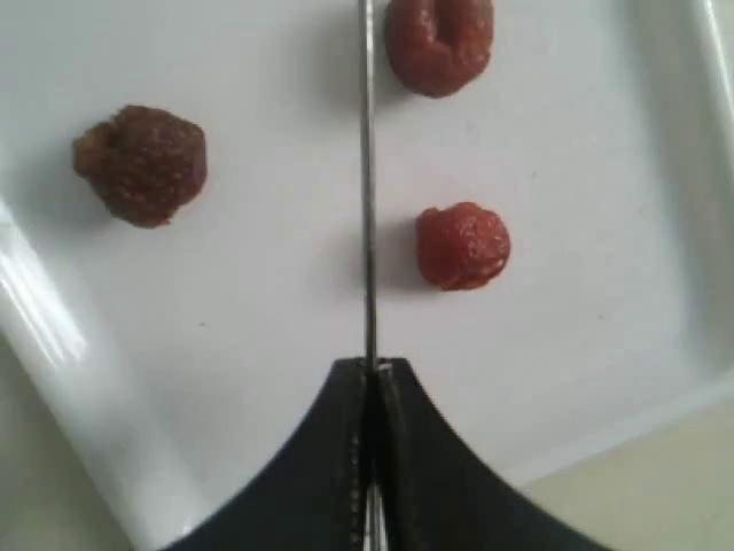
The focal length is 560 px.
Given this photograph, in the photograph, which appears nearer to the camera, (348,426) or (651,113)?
(348,426)

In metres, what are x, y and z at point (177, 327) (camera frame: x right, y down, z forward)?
(-0.050, 0.021, 0.151)

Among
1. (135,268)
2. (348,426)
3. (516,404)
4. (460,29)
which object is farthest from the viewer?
(516,404)

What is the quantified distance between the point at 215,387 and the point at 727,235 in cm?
14.9

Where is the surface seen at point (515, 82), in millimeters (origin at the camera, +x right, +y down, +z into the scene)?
(39, -43, 146)

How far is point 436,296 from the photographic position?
157 mm

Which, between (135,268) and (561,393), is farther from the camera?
(561,393)

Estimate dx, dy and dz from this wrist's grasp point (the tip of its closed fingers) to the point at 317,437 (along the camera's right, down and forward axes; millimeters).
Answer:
(-9, -4, -35)

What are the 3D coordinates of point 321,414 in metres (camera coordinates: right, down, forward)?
(-0.007, 0.027, 0.091)

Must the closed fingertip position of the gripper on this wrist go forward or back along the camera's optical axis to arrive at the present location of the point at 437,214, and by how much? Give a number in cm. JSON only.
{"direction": "forward", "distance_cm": 2.0}

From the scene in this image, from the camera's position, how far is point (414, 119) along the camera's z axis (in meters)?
0.145

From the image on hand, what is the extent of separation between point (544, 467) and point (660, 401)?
4.0 cm

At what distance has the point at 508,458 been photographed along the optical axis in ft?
0.557

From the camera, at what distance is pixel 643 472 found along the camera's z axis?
0.178 metres

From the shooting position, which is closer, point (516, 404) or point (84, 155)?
point (84, 155)

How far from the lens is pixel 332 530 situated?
0.201 feet

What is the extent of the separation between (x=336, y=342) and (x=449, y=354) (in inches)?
1.28

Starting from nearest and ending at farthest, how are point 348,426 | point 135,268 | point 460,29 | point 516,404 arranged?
point 348,426, point 460,29, point 135,268, point 516,404

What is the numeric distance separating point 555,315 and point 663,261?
3.4 centimetres

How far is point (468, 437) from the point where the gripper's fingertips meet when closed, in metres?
0.061

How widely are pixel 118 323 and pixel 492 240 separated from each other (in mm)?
99

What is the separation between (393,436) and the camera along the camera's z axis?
0.277 feet

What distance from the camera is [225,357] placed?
15.4cm

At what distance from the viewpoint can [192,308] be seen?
0.150m

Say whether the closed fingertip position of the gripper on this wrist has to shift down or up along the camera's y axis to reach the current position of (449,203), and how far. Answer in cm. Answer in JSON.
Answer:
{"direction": "up", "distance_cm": 4.4}

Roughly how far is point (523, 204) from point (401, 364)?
6.5 centimetres

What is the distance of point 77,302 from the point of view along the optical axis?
147mm
